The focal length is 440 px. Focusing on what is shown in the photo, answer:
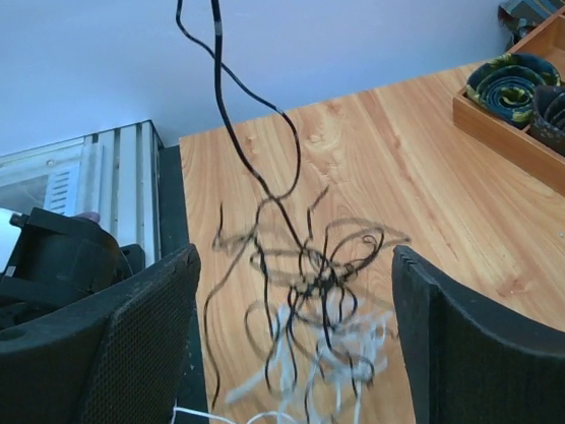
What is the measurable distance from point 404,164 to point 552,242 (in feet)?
0.56

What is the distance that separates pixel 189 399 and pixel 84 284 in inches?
5.82

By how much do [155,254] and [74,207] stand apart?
0.13 metres

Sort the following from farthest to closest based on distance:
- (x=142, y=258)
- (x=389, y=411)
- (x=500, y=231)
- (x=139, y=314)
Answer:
(x=142, y=258), (x=500, y=231), (x=389, y=411), (x=139, y=314)

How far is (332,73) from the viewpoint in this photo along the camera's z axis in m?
0.60

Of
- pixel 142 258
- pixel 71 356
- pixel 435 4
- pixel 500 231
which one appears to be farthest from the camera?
pixel 435 4

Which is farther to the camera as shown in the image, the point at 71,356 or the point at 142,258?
the point at 142,258

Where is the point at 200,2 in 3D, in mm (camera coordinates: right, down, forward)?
(-93, -241, 502)

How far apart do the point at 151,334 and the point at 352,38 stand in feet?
1.79

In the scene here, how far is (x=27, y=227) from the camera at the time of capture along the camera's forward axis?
300mm

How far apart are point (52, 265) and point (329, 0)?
0.43 m

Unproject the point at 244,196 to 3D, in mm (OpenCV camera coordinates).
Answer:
(-42, -18, 500)

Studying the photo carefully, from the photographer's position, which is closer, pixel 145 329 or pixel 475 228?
pixel 145 329

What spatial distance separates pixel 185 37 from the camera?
530mm

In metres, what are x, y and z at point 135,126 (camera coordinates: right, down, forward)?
(-0.199, -0.117, 0.607)

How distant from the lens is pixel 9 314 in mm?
280

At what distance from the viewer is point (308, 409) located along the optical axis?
35.1cm

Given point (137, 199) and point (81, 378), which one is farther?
point (137, 199)

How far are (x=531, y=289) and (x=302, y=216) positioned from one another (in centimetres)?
23.2

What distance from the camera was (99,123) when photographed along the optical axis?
0.60m

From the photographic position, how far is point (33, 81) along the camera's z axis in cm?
53.8

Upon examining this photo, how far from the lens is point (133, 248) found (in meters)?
0.47

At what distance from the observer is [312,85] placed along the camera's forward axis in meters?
0.61
